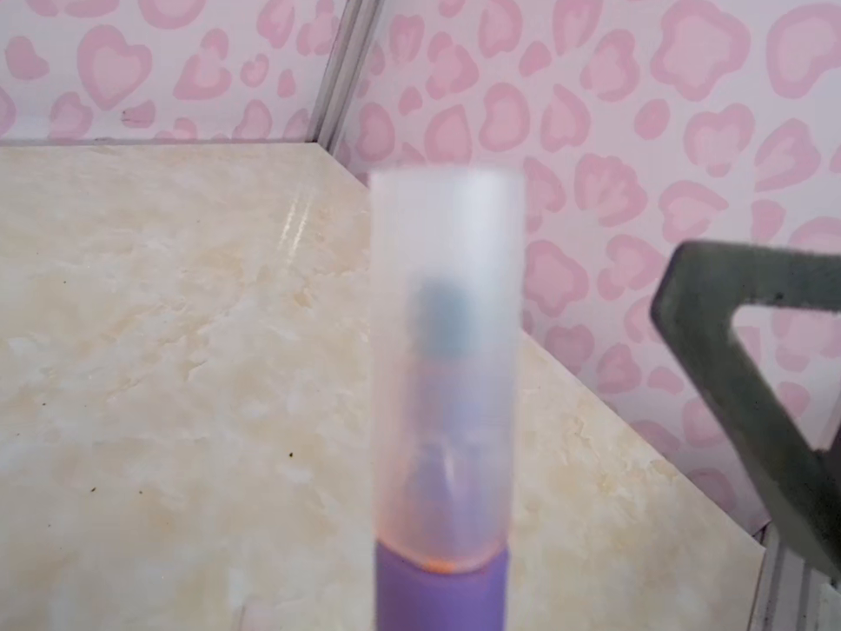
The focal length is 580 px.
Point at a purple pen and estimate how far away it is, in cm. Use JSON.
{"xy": [445, 214], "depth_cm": 5.4}
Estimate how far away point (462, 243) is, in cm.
5.4
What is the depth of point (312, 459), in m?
0.416
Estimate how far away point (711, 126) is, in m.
0.583
